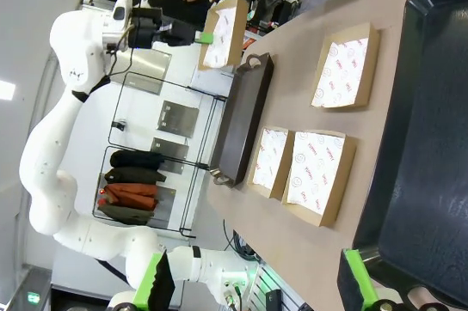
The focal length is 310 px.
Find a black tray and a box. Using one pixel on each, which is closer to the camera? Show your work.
Black tray: at (234, 142), depth: about 97.4 cm
Box: at (312, 168), depth: about 53.5 cm
Depths: 53.5 < 97.4
Closer: box
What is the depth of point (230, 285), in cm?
95.7
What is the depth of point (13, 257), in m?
3.014
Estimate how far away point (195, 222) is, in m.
4.247
